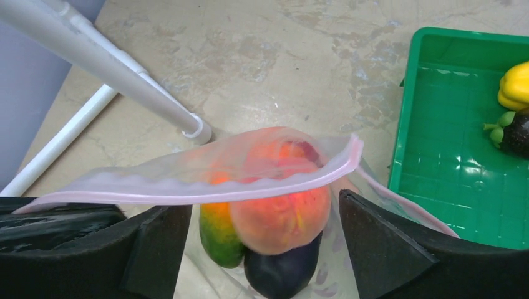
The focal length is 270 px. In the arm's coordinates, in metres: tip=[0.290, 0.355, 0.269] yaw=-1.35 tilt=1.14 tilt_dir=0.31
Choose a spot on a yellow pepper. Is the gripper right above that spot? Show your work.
Yellow pepper: pixel (513, 94)
Going straight down, the gripper lands at: (302, 226)
Error right in the picture ≈ 0.273 m
Error up in the picture ≈ 0.151 m
Picture right, in the arm's axes = (cos(yaw), sin(yaw)) = (cos(-1.35), sin(-1.35)) = (0.219, -0.976)
Picture up, in the arm's axes = (-sin(yaw), cos(yaw)) = (0.976, 0.219)
Move = error right × picture right + error up × picture up = 0.273 × (0.219, -0.976) + 0.151 × (0.976, 0.219) = (0.207, -0.233) m
New position = tip + move = (0.290, 0.355) + (0.207, -0.233) = (0.497, 0.122) m
Distance to move = √(0.207² + (-0.233)²) = 0.312 m
Lined up (within 0.02 m)? 0.312 ≥ 0.02, so no
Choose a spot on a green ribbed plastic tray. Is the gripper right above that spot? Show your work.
Green ribbed plastic tray: pixel (452, 174)
Going straight down, the gripper lands at: (302, 226)
Error right in the picture ≈ 0.203 m
Error up in the picture ≈ 0.063 m
Picture right, in the arm's axes = (cos(yaw), sin(yaw)) = (cos(-1.35), sin(-1.35)) = (0.219, -0.976)
Picture up, in the arm's axes = (-sin(yaw), cos(yaw)) = (0.976, 0.219)
Move = error right × picture right + error up × picture up = 0.203 × (0.219, -0.976) + 0.063 × (0.976, 0.219) = (0.106, -0.184) m
New position = tip + move = (0.290, 0.355) + (0.106, -0.184) = (0.396, 0.171) m
Distance to move = √(0.106² + (-0.184)²) = 0.212 m
Lined up (within 0.02 m)? 0.212 ≥ 0.02, so no
